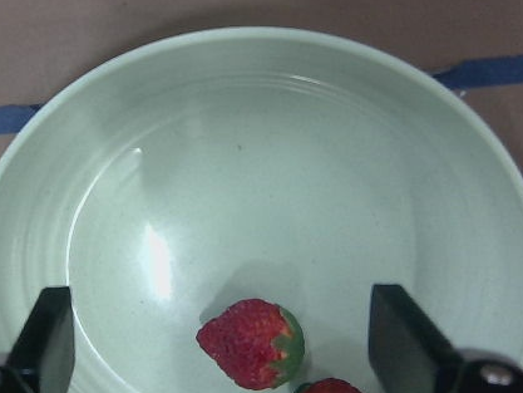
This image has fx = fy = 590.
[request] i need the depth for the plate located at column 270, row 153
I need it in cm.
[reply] 20.5 cm
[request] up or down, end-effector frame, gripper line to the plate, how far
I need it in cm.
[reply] Up: 3.2 cm
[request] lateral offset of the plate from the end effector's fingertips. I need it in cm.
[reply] Right: 1.9 cm
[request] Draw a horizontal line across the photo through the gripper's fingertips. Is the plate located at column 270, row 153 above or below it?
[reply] Above
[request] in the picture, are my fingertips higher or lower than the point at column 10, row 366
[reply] Higher
